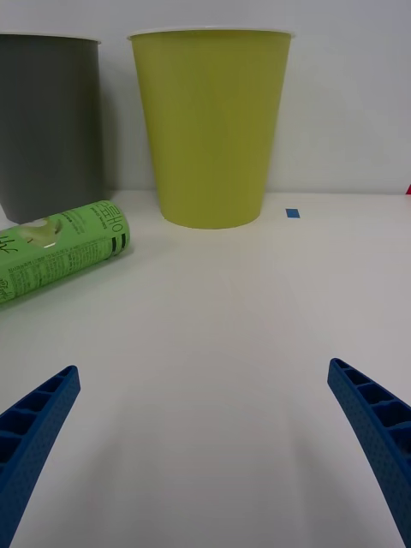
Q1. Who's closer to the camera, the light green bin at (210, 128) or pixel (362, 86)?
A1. the light green bin at (210, 128)

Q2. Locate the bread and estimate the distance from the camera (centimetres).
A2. no bread visible

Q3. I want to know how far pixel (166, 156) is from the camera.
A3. 43.5 cm

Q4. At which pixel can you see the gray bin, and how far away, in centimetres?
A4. (51, 128), 42.3 cm

